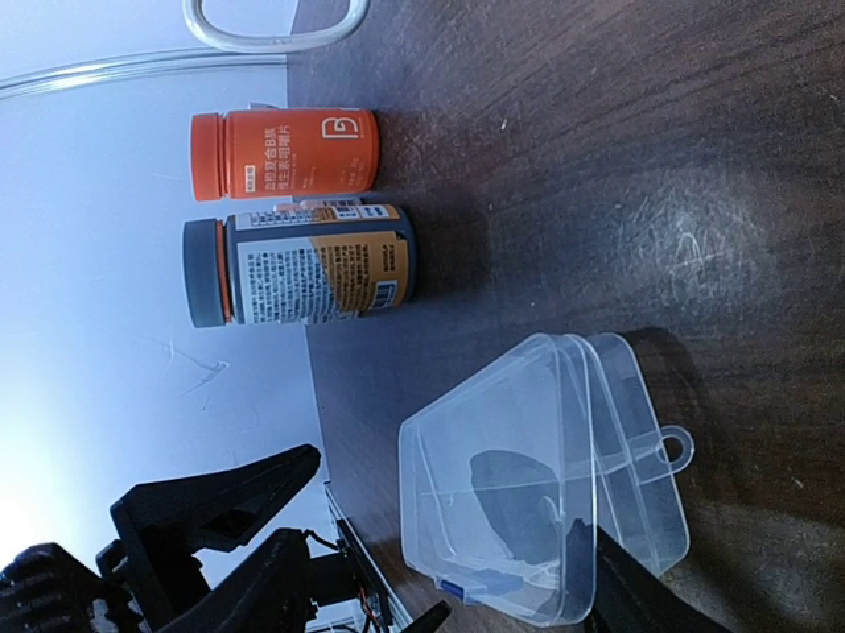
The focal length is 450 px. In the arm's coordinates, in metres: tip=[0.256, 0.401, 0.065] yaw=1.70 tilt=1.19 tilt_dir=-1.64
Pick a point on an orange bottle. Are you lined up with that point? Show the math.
Orange bottle: pixel (247, 152)
Spot straight below the gripper: (606, 491)
Error right in the image ≈ -0.175 m
Error up in the image ≈ 0.110 m
Image right, in the arm's axes = (cos(yaw), sin(yaw)) = (cos(1.70), sin(1.70)) = (-0.129, 0.992)
Image up, in the arm's axes = (-sin(yaw), cos(yaw)) = (-0.992, -0.129)
Move = error right * image right + error up * image up = -0.175 * (-0.129, 0.992) + 0.110 * (-0.992, -0.129) = (-0.087, -0.188) m
New position = tip + move = (0.256, 0.401) + (-0.087, -0.188) = (0.169, 0.213) m
Length of the move = sqrt((-0.087)^2 + (-0.188)^2) = 0.207 m
Lined up (within 0.02 m)? 0.207 >= 0.02, so no
